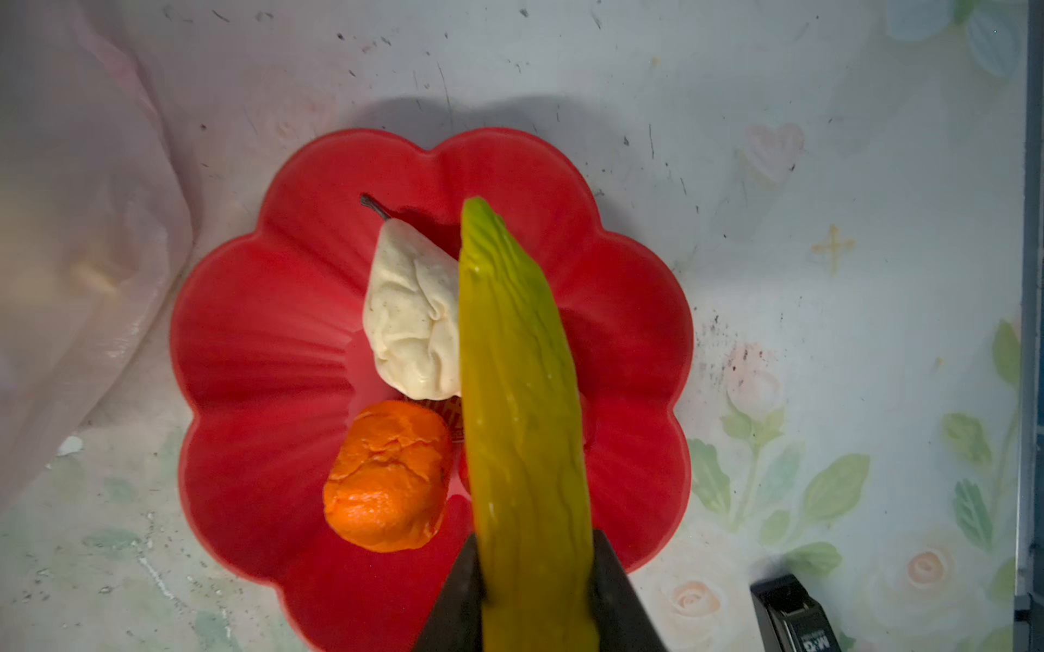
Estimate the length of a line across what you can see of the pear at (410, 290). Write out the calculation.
Actual size ≈ 7.9 cm
Opposite edges: (409, 224), (412, 398)
Size in the image = √((412 - 409)² + (398 - 224)²) = 174 px
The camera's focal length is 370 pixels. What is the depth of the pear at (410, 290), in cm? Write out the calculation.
Depth = focal length × actual size / size in the image = 370 × 7.9 / 174 = 16.8 cm
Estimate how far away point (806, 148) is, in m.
0.221
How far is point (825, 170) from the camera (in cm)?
22.2
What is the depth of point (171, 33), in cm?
22.4
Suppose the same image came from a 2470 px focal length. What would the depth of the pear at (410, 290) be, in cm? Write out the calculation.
Depth = focal length × actual size / size in the image = 2470 × 7.9 / 174 = 112.1 cm
